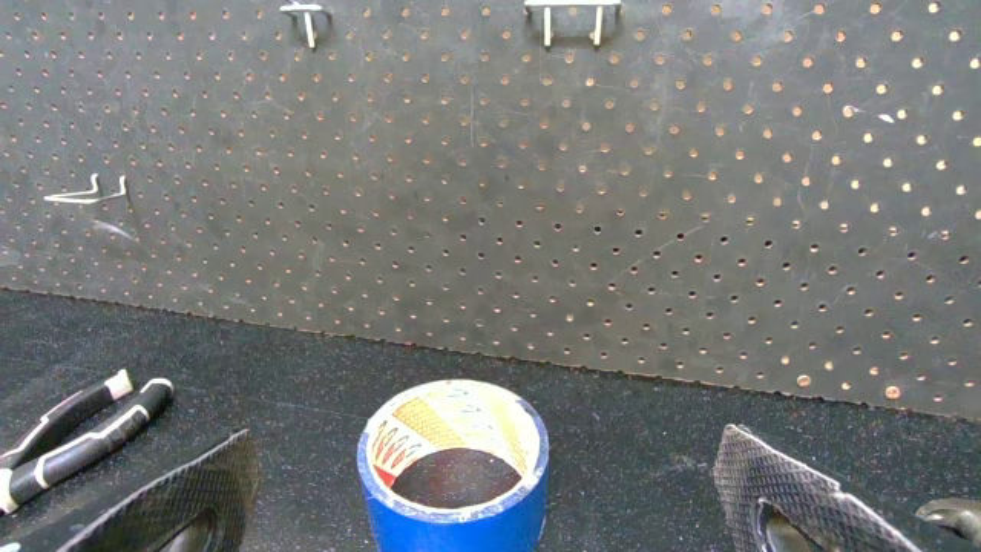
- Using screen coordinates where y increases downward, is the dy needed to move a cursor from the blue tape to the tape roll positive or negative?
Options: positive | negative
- negative
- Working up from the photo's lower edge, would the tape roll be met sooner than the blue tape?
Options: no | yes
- no
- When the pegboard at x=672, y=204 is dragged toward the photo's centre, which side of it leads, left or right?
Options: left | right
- left
